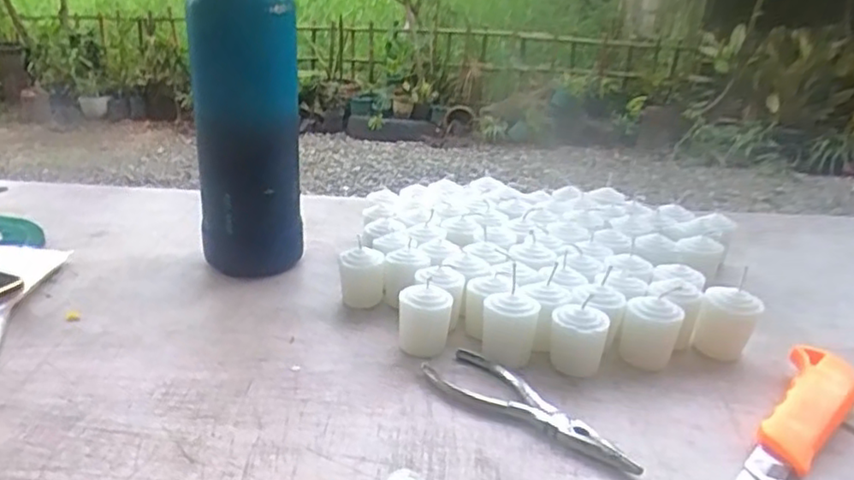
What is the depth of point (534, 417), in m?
0.403
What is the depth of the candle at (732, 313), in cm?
48.7
